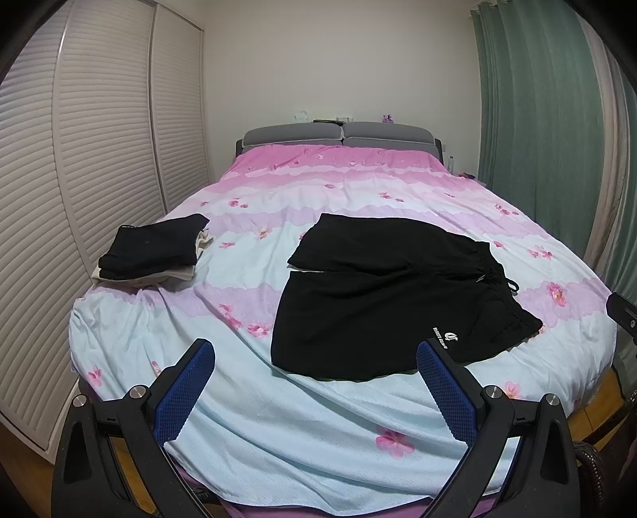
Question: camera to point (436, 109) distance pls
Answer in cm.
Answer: About 188.8 centimeters

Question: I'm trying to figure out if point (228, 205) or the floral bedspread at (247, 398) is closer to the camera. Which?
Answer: The floral bedspread at (247, 398)

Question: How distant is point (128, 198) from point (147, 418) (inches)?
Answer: About 65.4 inches

